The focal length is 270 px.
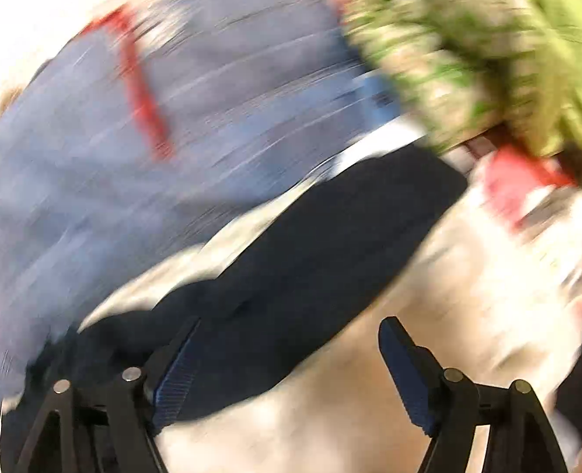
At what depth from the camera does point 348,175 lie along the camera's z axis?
296mm

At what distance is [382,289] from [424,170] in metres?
0.14

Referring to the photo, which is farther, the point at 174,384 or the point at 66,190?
the point at 66,190

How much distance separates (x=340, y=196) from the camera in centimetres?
28.0

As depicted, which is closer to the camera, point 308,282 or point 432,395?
point 432,395

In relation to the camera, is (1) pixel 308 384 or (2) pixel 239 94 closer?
(1) pixel 308 384

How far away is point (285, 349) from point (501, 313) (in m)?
0.18

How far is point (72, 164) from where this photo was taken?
30.0cm

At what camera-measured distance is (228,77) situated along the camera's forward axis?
367 mm

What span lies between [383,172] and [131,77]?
15.43 inches

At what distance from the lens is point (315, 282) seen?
0.769 feet

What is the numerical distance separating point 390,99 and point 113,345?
1.758 feet

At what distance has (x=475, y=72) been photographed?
0.20 metres

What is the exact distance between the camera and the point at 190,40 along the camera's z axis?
0.33 meters

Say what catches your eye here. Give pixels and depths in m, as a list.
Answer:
- sheet (339, 442): 0.151 m
- sleeve (317, 258): 0.246 m

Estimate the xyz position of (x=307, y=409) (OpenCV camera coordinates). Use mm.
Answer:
(13, 133, 177)

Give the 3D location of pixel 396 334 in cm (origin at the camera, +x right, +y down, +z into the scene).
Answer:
(4.1, 3.8, 9.4)

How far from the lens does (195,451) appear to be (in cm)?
16.9
